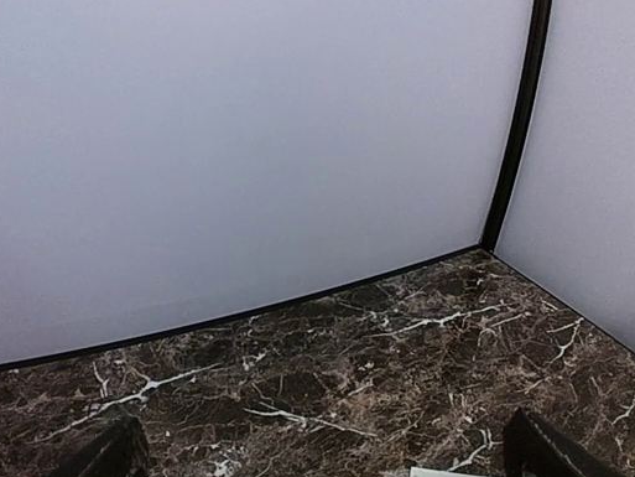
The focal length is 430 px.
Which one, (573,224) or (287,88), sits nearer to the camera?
(287,88)

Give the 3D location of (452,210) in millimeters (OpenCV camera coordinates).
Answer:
(288, -59, 874)

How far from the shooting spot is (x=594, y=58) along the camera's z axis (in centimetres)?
66.2

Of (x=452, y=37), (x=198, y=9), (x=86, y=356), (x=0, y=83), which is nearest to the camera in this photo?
(x=0, y=83)

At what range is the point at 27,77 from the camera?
1.262 ft

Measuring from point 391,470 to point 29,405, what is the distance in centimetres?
47.5

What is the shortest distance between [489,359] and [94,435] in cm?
57.9

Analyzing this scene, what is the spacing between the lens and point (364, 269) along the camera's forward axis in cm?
80.9

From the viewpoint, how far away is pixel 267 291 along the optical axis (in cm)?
71.3

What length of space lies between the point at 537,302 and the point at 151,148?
2.432 ft

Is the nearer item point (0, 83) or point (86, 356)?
point (0, 83)

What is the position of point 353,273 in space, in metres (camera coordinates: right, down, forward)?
(0.068, 0.066, 0.800)

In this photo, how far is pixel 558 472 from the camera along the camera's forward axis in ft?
0.22

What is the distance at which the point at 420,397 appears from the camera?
0.55m

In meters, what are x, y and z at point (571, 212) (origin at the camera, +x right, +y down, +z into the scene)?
(0.541, -0.050, 0.794)

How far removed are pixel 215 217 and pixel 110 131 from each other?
7.80 inches

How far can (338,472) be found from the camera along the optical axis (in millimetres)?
443

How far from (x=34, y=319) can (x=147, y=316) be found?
179 mm

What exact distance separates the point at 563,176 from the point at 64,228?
3.009ft

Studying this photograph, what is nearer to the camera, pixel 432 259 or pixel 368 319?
pixel 368 319

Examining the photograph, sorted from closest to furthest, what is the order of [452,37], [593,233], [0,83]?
[0,83]
[452,37]
[593,233]

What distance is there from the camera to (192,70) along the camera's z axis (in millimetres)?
486

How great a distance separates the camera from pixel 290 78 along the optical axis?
55.9 centimetres
